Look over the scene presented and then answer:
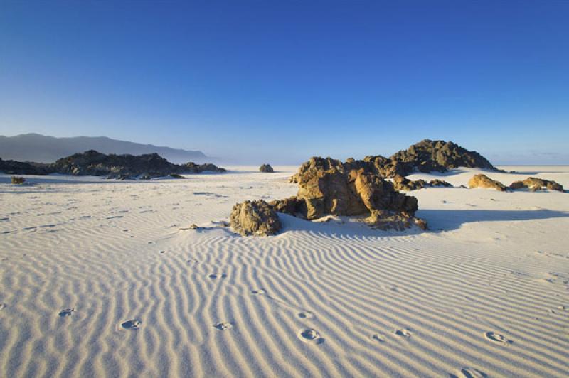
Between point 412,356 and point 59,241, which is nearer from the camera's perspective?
point 412,356

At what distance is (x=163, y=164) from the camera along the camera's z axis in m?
39.7

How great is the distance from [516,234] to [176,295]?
8529 mm

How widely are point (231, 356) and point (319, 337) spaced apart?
893 millimetres

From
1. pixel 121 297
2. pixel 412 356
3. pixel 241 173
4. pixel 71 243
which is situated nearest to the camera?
pixel 412 356

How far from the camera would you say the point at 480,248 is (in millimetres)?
5719

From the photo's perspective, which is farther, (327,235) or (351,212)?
(351,212)

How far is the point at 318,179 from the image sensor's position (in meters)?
7.96

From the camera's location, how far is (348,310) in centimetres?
307

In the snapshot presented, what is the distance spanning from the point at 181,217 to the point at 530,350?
865 centimetres

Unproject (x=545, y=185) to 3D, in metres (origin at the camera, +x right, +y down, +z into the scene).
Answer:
(15.68, -0.19, 14.87)

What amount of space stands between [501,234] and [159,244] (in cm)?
889

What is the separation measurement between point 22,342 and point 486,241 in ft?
28.0

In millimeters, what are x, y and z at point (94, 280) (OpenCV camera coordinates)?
(-2980, 1431, 3871)

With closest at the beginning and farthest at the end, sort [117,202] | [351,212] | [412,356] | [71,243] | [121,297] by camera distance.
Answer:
[412,356] < [121,297] < [71,243] < [351,212] < [117,202]

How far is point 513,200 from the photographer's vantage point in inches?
461

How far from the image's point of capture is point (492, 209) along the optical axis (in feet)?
31.8

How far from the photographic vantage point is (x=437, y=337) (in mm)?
2553

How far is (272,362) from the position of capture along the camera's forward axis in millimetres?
2248

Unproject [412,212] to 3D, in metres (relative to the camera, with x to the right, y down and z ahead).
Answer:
(4.20, 0.78, 8.09)

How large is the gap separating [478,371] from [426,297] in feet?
4.19

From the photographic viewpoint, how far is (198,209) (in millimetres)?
10250

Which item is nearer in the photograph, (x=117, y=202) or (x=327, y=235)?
(x=327, y=235)
